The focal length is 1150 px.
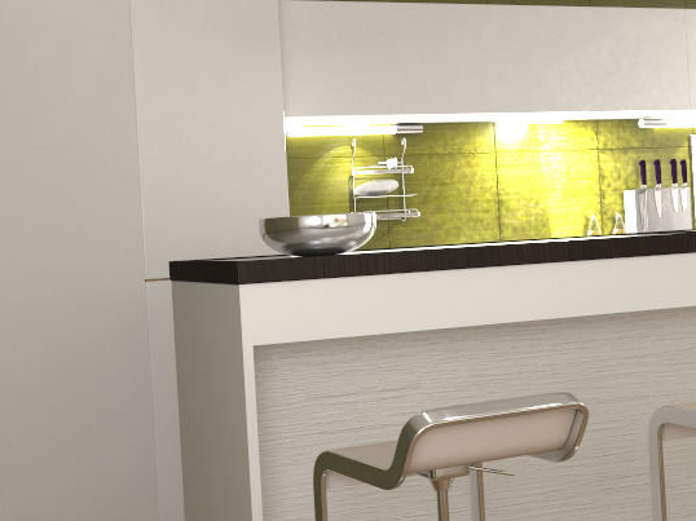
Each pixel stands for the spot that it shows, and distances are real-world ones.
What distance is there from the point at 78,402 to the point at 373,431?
4.19 ft

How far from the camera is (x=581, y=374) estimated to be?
3.20 m

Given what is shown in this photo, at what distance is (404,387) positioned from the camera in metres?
2.99

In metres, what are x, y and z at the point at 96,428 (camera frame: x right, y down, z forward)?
(-0.84, 0.56, 3.82)

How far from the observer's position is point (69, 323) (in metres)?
3.79

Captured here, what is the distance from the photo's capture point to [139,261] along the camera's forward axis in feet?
12.7

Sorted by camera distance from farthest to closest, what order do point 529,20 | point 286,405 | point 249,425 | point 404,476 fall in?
1. point 529,20
2. point 286,405
3. point 249,425
4. point 404,476

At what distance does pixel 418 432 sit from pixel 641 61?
3196 millimetres

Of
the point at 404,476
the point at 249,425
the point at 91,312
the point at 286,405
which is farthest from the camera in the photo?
the point at 91,312

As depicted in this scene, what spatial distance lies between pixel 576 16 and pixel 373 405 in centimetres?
238

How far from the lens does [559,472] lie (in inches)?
125

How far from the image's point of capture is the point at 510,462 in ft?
10.2

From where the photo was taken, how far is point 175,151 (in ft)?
12.9

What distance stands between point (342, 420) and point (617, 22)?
8.47ft

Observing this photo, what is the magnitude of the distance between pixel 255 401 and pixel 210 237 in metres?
1.43

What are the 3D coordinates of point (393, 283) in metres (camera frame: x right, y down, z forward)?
(0.11, 0.06, 2.76)

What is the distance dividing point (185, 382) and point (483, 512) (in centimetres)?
96

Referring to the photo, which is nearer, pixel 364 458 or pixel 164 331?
pixel 364 458

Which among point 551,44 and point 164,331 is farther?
point 551,44

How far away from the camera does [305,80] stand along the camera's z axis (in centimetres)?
425

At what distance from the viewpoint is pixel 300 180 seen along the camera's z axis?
4598 mm

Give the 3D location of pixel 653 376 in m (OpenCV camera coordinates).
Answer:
(0.87, 0.33, 3.29)

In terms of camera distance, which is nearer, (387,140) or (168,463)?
(168,463)
